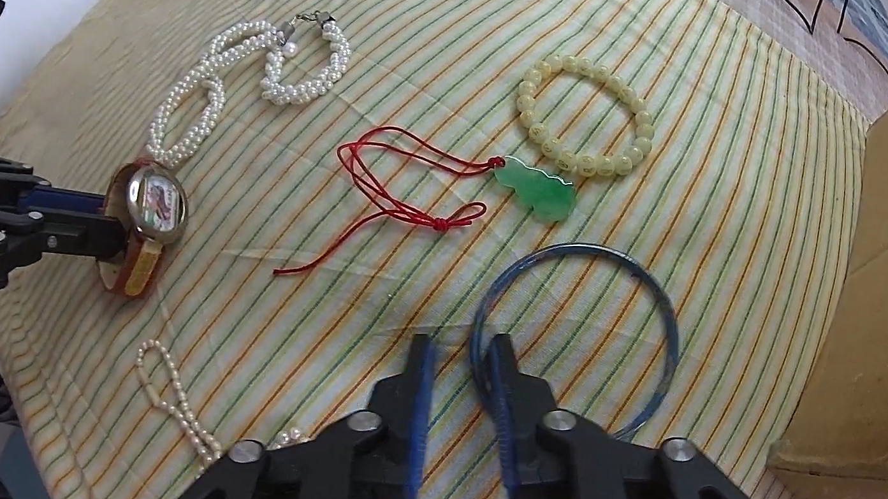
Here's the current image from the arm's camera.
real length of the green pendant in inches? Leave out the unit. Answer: 1.2
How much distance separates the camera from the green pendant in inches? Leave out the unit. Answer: 5.3
